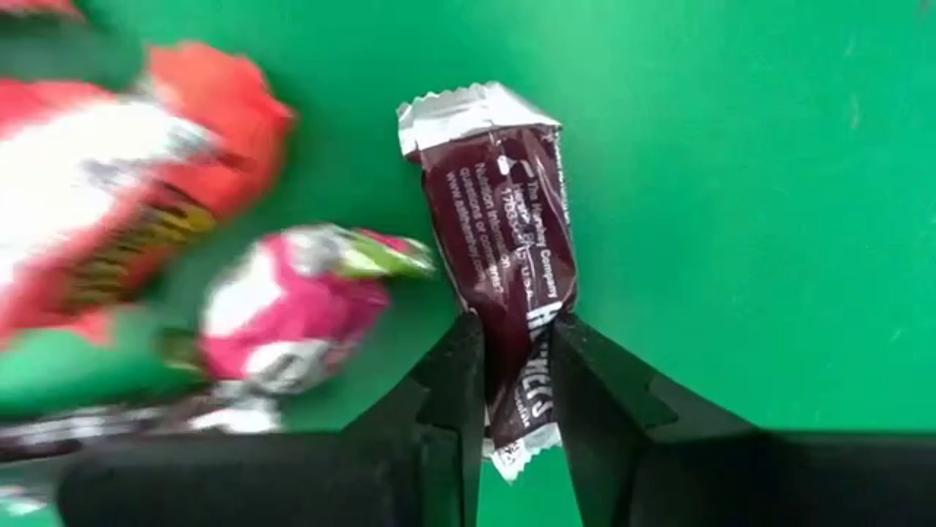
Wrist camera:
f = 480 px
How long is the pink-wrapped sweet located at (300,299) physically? Roughly 41 mm.
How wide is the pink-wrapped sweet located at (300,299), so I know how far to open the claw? I'd put it at 28 mm.
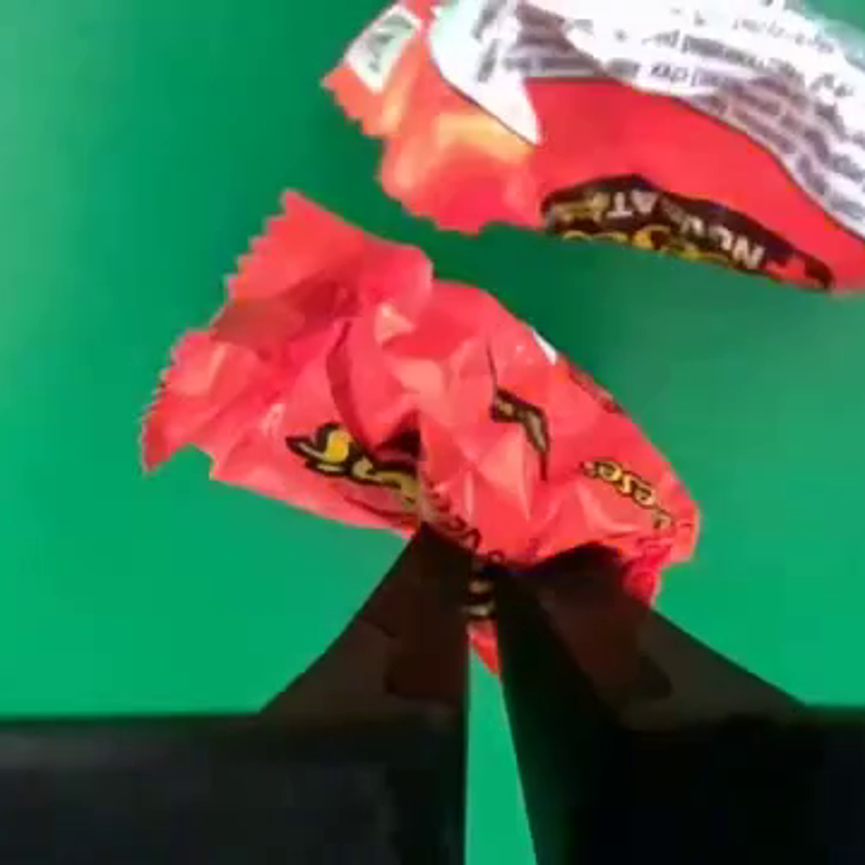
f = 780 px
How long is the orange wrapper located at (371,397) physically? Roughly 56 mm.
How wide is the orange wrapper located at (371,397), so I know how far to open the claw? I'd put it at 30 mm.
